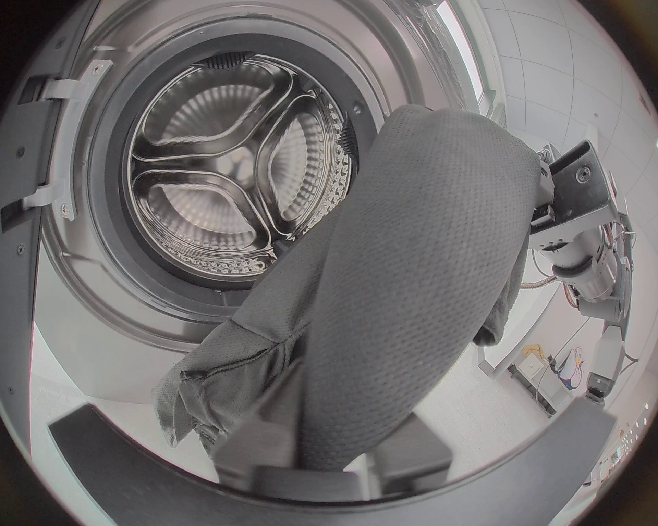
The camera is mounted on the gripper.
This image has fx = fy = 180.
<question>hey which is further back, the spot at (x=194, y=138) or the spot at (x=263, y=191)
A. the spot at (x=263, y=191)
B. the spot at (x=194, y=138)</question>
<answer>A</answer>
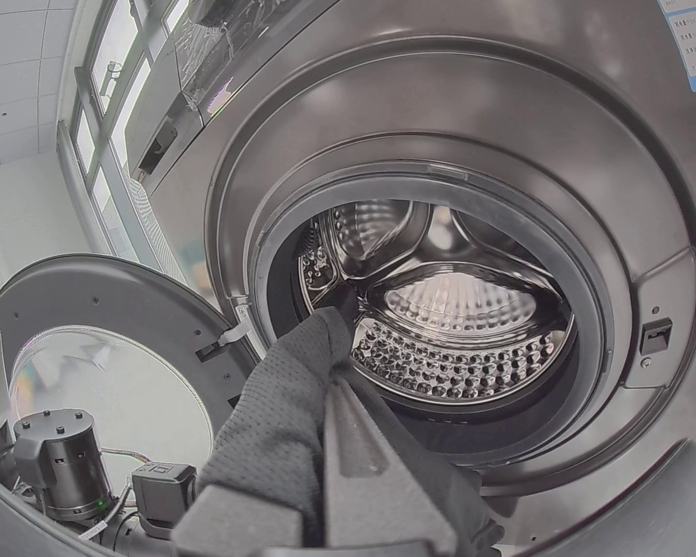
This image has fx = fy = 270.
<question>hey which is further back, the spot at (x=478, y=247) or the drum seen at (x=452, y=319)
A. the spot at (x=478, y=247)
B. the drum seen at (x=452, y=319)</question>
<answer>B</answer>
